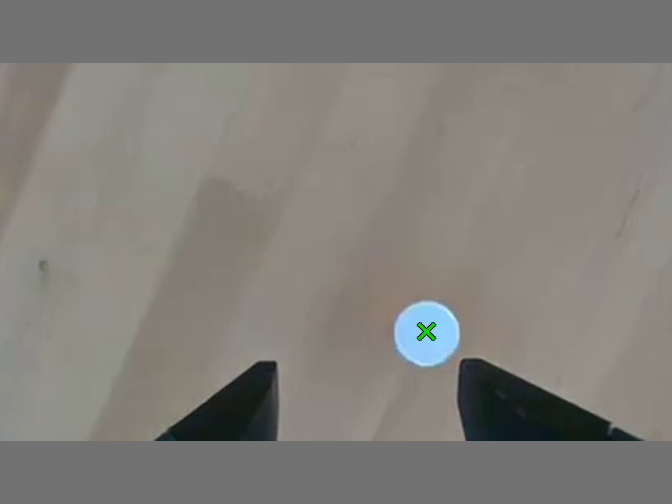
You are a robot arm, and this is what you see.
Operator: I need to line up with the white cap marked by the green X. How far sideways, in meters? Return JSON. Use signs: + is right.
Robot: {"right_m": 0.04}
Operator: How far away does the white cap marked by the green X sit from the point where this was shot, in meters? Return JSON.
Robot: {"answer_m": 0.22}
